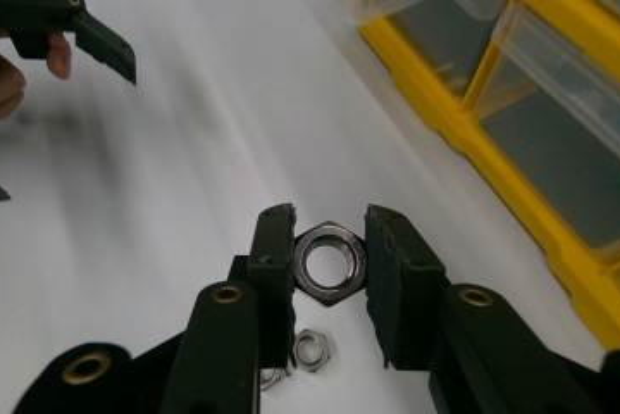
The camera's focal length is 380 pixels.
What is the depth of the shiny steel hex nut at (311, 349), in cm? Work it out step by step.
Physical size ≈ 2.1 cm
Opposite edges: (311, 330), (311, 371)
Apparent size = 371 - 330 = 41 px
Distance from the camera = focal length · physical size / apparent size = 380 · 2.1 / 41 = 19.5 cm
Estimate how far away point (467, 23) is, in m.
0.219
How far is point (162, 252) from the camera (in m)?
0.250
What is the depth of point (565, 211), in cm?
20.6
